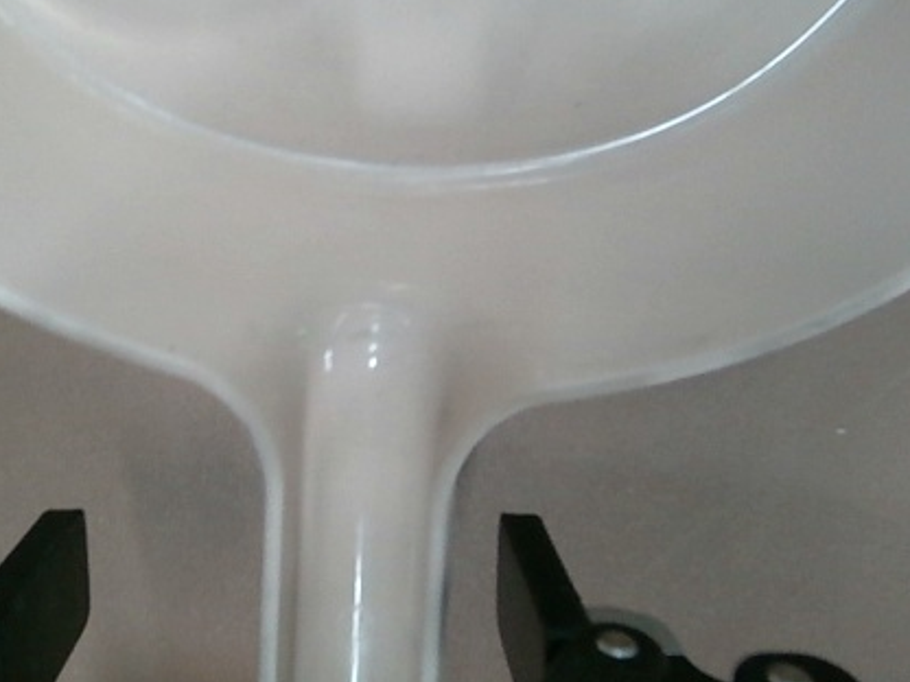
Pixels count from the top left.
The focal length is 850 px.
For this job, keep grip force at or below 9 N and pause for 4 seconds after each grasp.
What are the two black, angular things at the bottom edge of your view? They are the fingers of your gripper.
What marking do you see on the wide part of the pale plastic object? A curved, shiny line
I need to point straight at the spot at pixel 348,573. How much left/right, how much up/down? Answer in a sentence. To aim the arm at the spot at pixel 348,573, jog it 11 mm right and 17 mm up.
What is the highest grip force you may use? 9 N
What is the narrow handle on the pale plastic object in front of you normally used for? It is normally used for holding the object.
